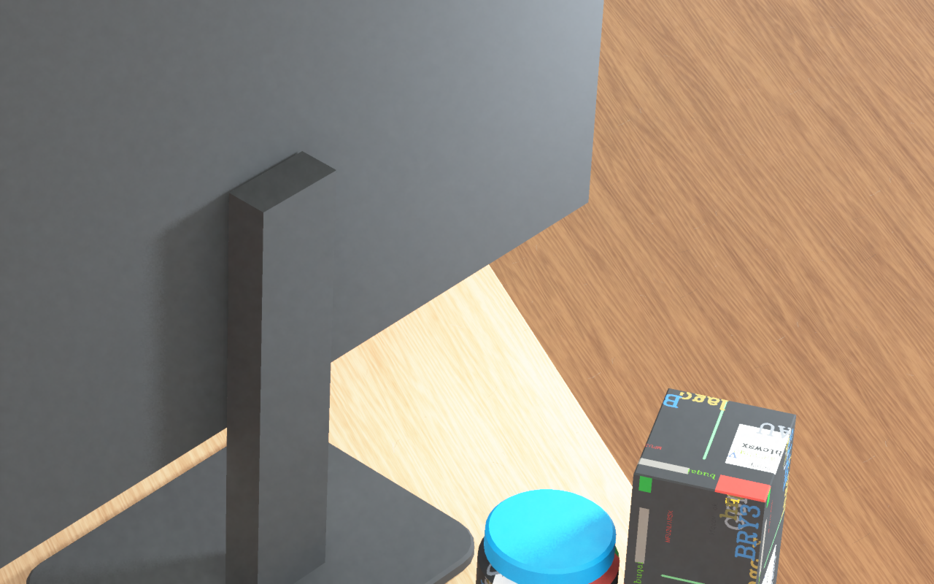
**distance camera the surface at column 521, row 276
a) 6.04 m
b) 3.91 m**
b

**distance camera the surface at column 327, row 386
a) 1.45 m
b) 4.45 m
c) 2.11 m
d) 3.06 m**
c

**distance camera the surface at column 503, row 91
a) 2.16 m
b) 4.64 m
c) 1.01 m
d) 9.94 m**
a

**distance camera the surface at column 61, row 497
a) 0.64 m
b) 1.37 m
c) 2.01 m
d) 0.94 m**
c

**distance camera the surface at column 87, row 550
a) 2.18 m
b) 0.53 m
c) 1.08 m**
a

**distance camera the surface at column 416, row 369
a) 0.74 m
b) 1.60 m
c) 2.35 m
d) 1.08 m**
c

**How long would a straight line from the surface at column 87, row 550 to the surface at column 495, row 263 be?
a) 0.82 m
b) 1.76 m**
b

